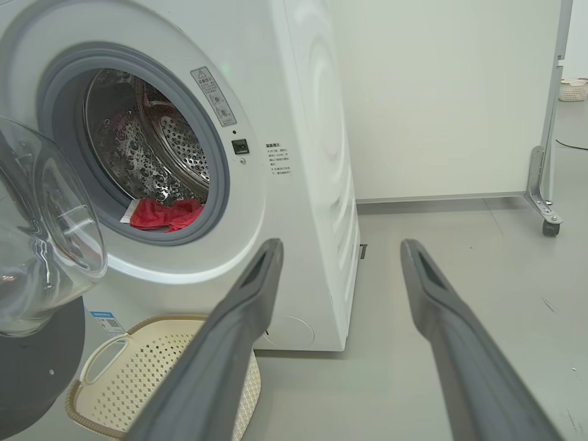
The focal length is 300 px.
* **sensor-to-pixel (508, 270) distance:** 69.7 cm
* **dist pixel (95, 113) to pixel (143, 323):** 39.8 cm
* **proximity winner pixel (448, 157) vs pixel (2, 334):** pixel (2, 334)
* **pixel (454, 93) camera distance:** 81.1 cm
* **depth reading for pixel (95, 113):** 58.3 cm
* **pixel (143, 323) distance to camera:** 61.6 cm
